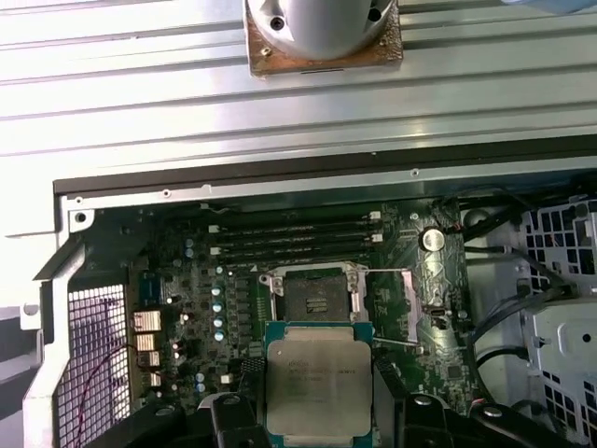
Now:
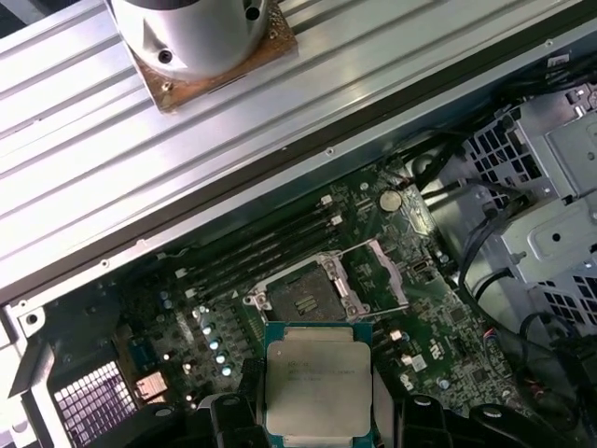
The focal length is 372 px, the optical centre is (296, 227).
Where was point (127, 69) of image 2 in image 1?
[235, 21]
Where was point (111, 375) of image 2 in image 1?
[116, 297]
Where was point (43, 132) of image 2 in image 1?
[137, 49]
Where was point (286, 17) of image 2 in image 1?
[402, 30]
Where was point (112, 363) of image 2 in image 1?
[120, 286]
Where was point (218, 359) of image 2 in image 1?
[215, 322]
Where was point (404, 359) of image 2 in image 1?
hidden
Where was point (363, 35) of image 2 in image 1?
[467, 74]
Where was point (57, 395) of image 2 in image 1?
[70, 295]
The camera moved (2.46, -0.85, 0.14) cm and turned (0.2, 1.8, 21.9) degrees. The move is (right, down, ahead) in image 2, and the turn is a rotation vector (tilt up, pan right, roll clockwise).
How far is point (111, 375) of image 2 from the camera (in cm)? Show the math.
Match in image 1: (116, 297)
Lens distortion: small
With the camera's turn undone = (116, 297) rotated by (-0.2, -1.8, -21.9) degrees = (142, 365)
Disparity in x = 142 - 111 = 31 px
Pixels from centre = 142 - 296 = -154 px
Depth = (focal length · move right - pixels from centre · move ahead) / disparity = (372 · 2.46 - (-154) · 0.14) / 31 = (915.12 - (-21.56)) / 31 = 936.68 / 31 = 30.2 cm
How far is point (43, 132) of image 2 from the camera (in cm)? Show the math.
Match in image 1: (137, 49)
Lens distortion: small
With the camera's turn undone = (137, 49) rotated by (-0.2, -1.8, -21.9) degrees = (68, 123)
Disparity in x = 68 - 43 = 25 px
Pixels from centre = 68 - 296 = -228 px
Depth = (focal length · move right - pixels from centre · move ahead) / disparity = (372 · 2.46 - (-228) · 0.14) / 25 = (915.12 - (-31.92)) / 25 = 947.04 / 25 = 37.9 cm
